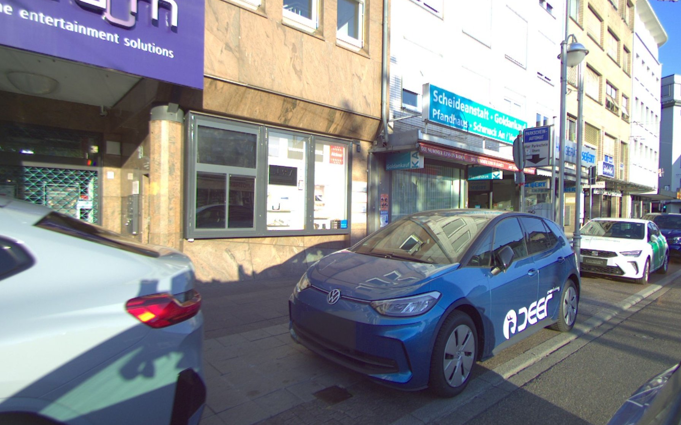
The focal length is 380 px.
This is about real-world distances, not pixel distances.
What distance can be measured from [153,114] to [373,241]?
452cm

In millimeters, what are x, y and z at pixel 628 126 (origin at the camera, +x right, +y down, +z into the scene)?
(19617, -5686, 25986)

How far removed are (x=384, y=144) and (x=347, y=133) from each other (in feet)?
3.29

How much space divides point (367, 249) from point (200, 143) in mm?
4191

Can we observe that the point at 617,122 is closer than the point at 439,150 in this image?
No

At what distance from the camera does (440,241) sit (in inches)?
205

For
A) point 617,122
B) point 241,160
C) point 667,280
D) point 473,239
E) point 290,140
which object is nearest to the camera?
point 473,239

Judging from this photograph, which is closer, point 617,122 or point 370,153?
point 370,153

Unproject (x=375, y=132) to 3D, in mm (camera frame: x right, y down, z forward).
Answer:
(871, -1940, 9457)

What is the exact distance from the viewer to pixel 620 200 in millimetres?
25071

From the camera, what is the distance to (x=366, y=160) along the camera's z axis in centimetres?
952

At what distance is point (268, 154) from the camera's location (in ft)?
26.2

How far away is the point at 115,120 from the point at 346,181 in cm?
578

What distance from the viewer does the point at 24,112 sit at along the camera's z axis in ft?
26.6

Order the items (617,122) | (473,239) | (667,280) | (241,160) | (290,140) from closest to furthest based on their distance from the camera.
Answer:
(473,239), (241,160), (290,140), (667,280), (617,122)

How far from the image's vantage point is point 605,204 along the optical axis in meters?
22.9

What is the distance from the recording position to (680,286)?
809cm

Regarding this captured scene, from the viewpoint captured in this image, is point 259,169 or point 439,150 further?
point 439,150

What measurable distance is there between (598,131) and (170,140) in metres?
24.3

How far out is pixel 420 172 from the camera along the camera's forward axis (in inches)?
448

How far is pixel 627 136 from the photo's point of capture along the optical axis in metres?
26.0

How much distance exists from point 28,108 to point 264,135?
5.33 meters

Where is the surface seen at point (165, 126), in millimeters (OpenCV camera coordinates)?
(-2956, -1403, 6343)
